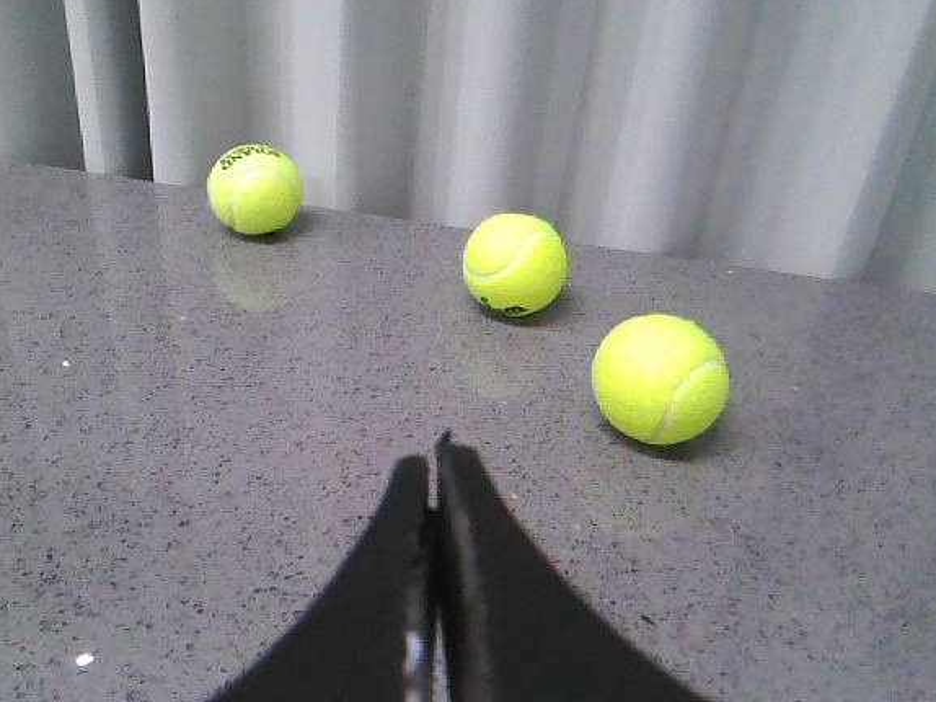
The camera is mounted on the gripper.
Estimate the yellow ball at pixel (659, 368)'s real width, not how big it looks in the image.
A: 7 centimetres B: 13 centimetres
A: 7 centimetres
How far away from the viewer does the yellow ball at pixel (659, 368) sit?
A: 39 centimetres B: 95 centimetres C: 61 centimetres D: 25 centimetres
A: 39 centimetres
